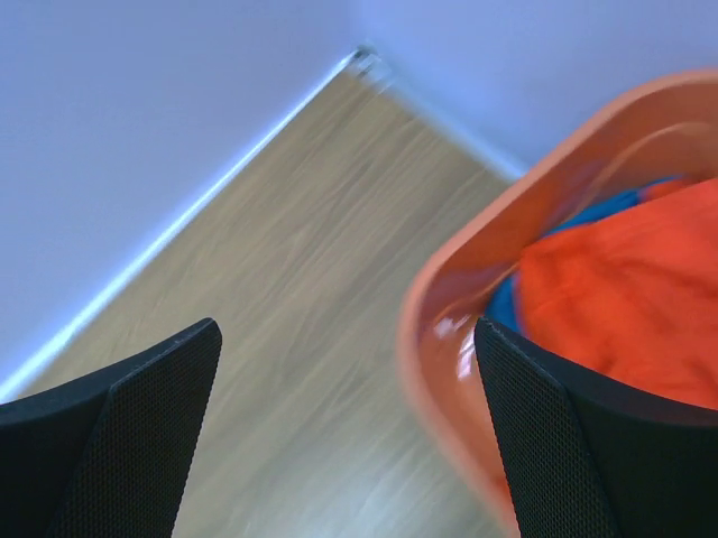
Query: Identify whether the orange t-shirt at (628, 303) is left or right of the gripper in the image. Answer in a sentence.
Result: For alignment with the orange t-shirt at (628, 303), the direction of travel is right.
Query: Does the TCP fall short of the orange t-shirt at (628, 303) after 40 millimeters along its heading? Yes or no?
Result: Yes.
